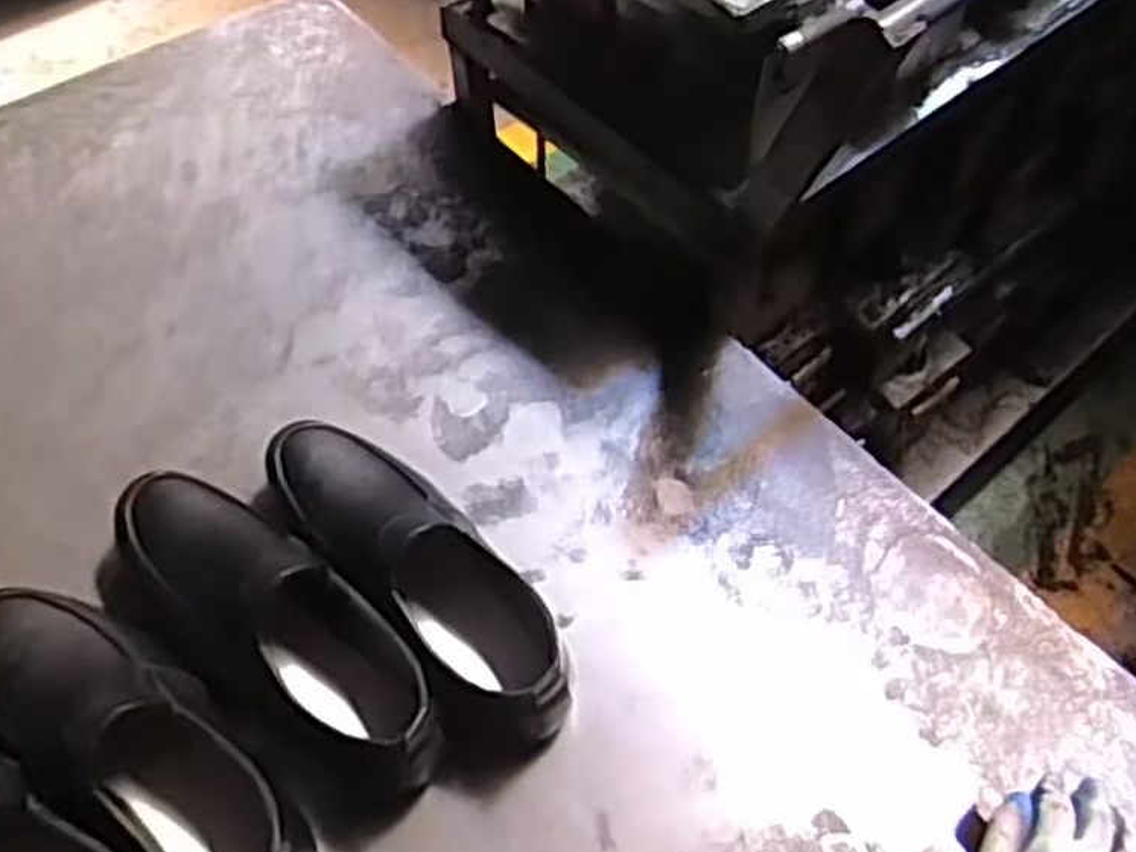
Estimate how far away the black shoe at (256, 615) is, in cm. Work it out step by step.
Opposite edges: (118, 497), (437, 765)
Physical size across the view ≈ 27.4 cm
Apparent size = √((437 − 118)² + (765 − 497)²) = 417 px
Focal length ≈ 1110 px
Depth = focal length × physical size / apparent size = 1110 × 27.4 / 417 = 72.9 cm
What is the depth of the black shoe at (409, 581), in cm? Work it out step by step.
Opposite edges: (296, 421), (551, 742)
Physical size across the view ≈ 28.1 cm
Apparent size = √((551 − 296)² + (742 − 421)²) = 410 px
Depth = focal length × physical size / apparent size = 1110 × 28.1 / 410 = 76.1 cm
